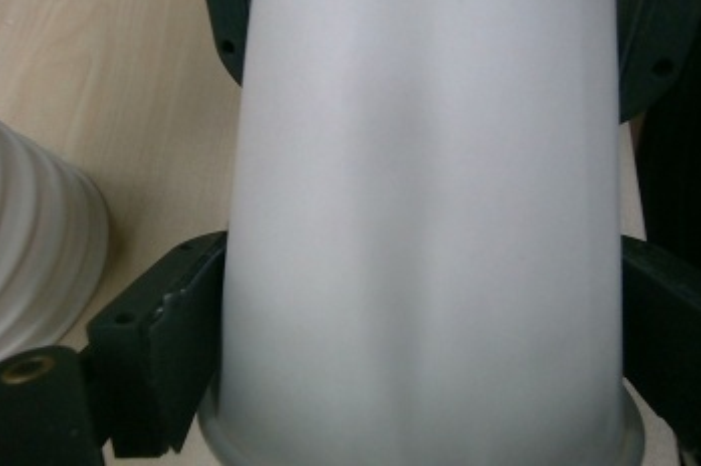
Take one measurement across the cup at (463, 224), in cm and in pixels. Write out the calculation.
Physical size ≈ 6.0 cm
Opposite edges: (229, 224), (619, 224)
Apparent size = 619 - 229 = 390 px
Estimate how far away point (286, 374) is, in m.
0.061
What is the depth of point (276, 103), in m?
0.065
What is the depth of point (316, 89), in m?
0.060
